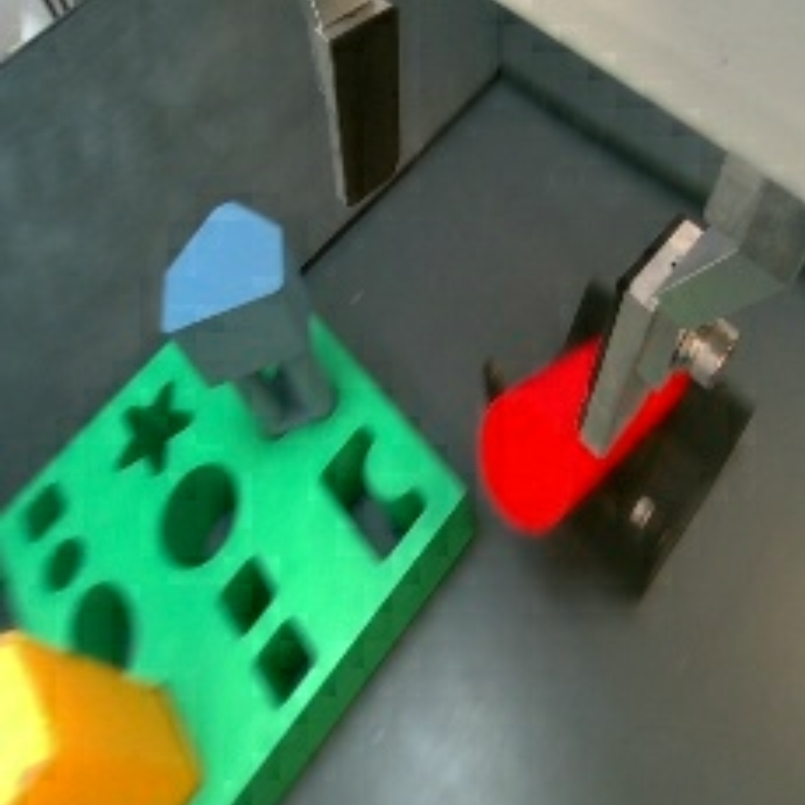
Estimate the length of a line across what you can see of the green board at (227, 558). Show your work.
Real span ≈ 23.4 cm
Opposite edges: (94, 425), (356, 687)
Span in pixels = √((356 − 94)² + (687 − 425)²) = 371 px
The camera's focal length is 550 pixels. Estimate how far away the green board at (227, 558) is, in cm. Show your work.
Depth = focal length × real span / span in pixels = 550 × 23.4 / 371 = 34.7 cm
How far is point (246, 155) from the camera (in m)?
0.447
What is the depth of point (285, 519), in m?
0.330
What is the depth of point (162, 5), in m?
0.416
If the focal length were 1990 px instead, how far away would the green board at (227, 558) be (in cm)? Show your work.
Depth = focal length × real span / span in pixels = 1990 × 23.4 / 371 = 125.5 cm
